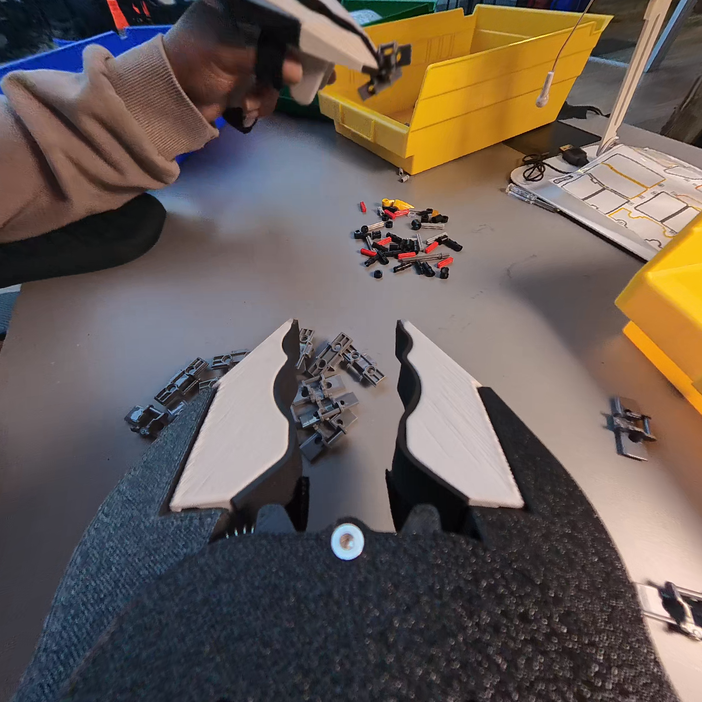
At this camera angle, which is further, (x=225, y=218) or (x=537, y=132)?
(x=537, y=132)

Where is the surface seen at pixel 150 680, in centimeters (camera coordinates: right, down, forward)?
(-2.6, 4.2, 3.8)

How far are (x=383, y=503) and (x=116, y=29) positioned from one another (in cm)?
317.3

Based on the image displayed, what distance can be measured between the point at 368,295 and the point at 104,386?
0.677ft

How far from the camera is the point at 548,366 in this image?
19.9 centimetres

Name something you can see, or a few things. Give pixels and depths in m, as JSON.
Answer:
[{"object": "white printed sheet", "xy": [626, 197], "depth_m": 0.284}, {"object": "grey table", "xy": [265, 235], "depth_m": 0.307}]

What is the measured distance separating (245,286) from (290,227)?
0.310 ft

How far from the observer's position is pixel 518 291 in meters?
0.241

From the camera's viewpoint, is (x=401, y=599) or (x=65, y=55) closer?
(x=401, y=599)

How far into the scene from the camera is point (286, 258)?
282 millimetres

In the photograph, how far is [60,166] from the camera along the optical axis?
0.261 m

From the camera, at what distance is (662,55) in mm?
2531

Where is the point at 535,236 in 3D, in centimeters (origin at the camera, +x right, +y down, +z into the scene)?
(17.6, -11.0, 28.1)

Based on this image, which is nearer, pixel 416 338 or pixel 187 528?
pixel 187 528

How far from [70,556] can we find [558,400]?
11.20 inches

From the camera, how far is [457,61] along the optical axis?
28.3cm

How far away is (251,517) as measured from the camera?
6.5cm

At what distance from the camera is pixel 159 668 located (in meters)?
0.039
